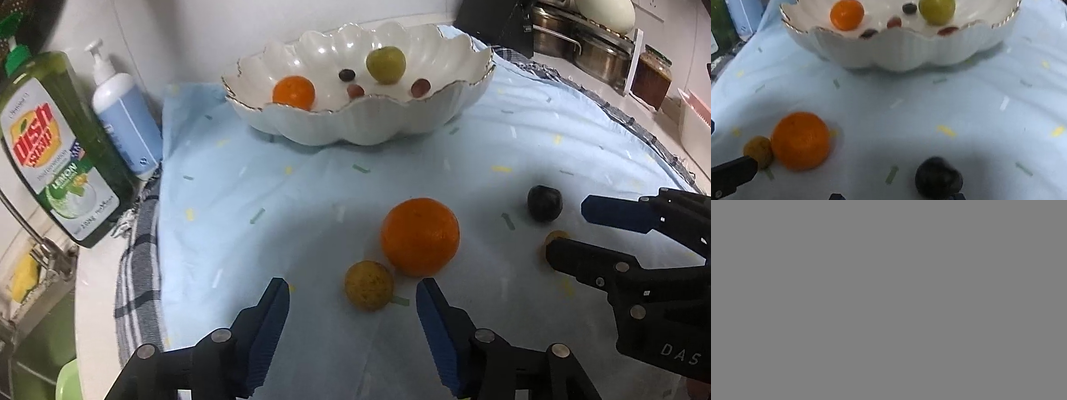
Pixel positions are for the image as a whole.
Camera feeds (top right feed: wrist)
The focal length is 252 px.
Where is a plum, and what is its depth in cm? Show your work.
Pixel: (938, 177)
Endpoints: (921, 196), (952, 165)
Apparent span = sqrt((952 - 921)^2 + (196 - 165)^2) = 44 px
True span: about 2.7 cm
Depth = focal length * true span / apparent span = 252 * 2.7 / 44 = 15.5 cm
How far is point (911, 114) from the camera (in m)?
0.209
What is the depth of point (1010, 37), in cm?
29.4
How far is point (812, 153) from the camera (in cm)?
16.5
